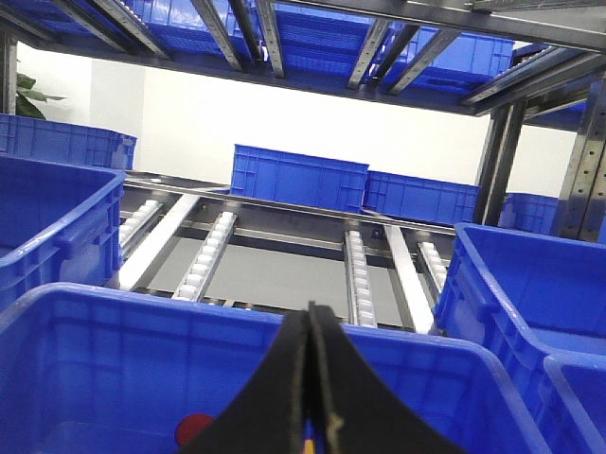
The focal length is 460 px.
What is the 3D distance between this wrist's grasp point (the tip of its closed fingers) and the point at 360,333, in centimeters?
31.2

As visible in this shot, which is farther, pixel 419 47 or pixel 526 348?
pixel 419 47

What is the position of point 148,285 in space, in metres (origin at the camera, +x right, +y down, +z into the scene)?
(-0.248, 0.106, 0.729)

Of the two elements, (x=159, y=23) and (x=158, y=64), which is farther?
(x=158, y=64)

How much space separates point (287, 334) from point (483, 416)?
36.5 cm

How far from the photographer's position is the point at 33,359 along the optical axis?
1.330 ft

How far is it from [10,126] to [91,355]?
4.683 ft

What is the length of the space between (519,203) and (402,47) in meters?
0.83

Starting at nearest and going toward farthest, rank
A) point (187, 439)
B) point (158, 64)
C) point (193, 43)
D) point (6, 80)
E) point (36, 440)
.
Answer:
point (187, 439)
point (36, 440)
point (193, 43)
point (158, 64)
point (6, 80)

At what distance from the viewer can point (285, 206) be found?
100.7 cm

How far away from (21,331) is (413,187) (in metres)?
1.31

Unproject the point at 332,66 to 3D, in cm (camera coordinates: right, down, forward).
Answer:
(8.7, -50.4, 155.5)

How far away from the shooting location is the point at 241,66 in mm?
1613

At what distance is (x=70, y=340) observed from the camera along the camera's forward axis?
0.43 meters

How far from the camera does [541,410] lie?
1.344 feet

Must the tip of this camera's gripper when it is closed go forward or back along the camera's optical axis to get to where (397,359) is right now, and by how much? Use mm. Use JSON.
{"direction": "forward", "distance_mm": 306}

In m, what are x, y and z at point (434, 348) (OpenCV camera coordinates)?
(0.114, 0.118, 0.418)

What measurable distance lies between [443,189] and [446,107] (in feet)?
1.11

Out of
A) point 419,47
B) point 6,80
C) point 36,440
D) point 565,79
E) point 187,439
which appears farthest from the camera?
point 6,80

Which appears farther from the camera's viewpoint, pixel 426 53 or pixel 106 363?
pixel 426 53

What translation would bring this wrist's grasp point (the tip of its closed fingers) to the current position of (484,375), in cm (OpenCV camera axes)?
(15.3, 10.5, 28.8)

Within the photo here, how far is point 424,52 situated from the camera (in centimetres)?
123.6

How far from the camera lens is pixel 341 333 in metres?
0.10

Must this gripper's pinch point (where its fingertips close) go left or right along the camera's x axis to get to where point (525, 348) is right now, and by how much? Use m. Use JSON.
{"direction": "right", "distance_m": 0.212}

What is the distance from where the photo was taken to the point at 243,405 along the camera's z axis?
74 mm

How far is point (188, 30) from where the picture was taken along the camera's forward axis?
4.557 ft

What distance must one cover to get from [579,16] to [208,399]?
40.14 inches
